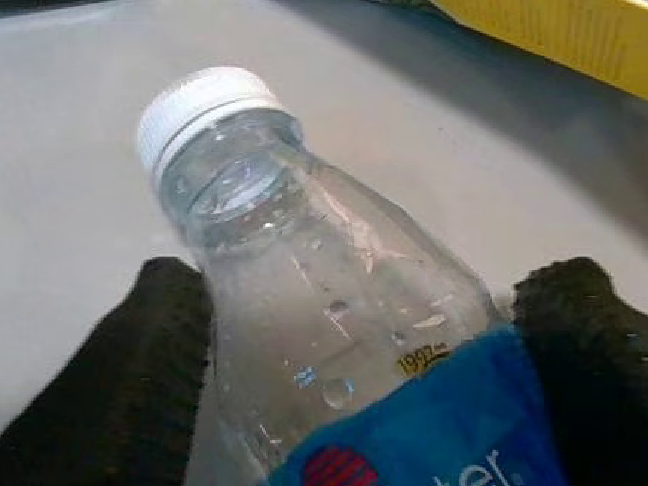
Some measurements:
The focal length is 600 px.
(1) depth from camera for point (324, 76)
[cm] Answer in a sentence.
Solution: Relative to the camera, point (324, 76) sits at a depth of 15.8 centimetres.
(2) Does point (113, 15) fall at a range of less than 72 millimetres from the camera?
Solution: no
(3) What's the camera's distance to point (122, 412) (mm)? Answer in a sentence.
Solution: Along the camera's viewing axis, point (122, 412) is 66 millimetres out.
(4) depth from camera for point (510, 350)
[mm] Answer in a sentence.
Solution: The camera sees point (510, 350) at a depth of 86 millimetres.
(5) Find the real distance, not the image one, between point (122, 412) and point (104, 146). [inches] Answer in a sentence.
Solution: In the real scene, point (122, 412) and point (104, 146) are separated by 3.7 inches, point to point.
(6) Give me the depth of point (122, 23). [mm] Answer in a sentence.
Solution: Relative to the camera, point (122, 23) sits at a depth of 166 millimetres.
